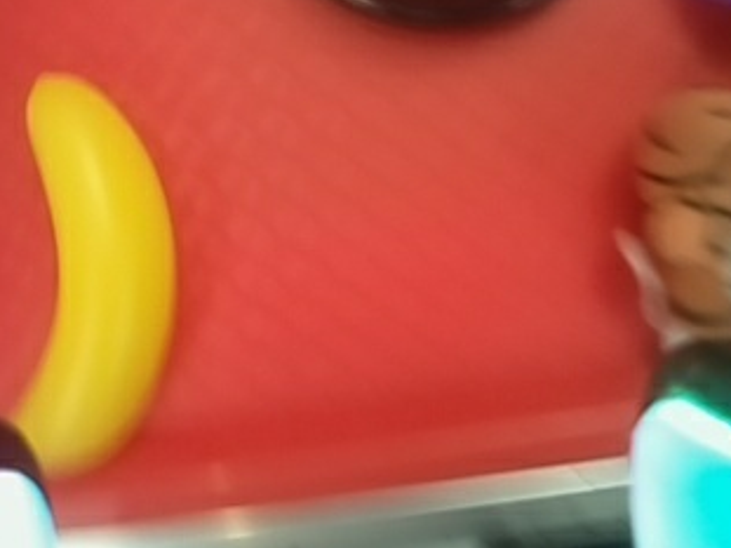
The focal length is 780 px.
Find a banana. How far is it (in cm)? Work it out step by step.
Pixel: (90, 393)
Endpoints: (91, 466), (105, 97)
Size in pixels = sqrt((105 - 91)**2 + (466 - 97)**2) = 369 px
Actual size ~ 8.2 cm
Distance from the camera = focal length * actual size / size in pixels = 780 * 8.2 / 369 = 17.3 cm
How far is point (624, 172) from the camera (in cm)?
18.1
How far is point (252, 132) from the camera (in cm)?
18.4
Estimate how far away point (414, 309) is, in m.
0.183
